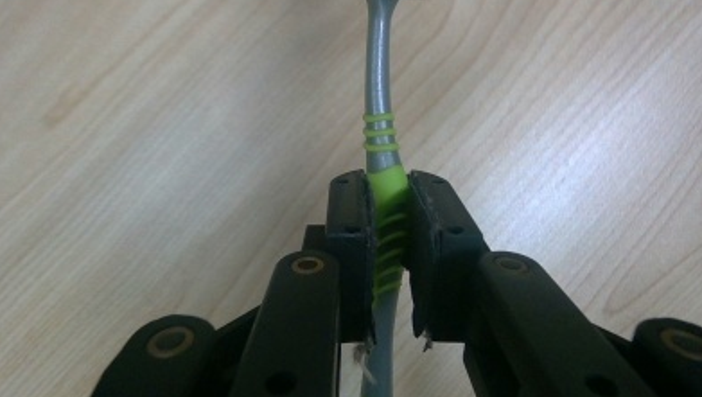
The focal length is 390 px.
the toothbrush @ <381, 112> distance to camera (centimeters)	10
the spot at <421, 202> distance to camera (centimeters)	9
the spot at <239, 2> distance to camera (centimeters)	16
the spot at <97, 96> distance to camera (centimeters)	16
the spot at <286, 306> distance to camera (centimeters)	6
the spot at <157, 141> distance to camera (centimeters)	16
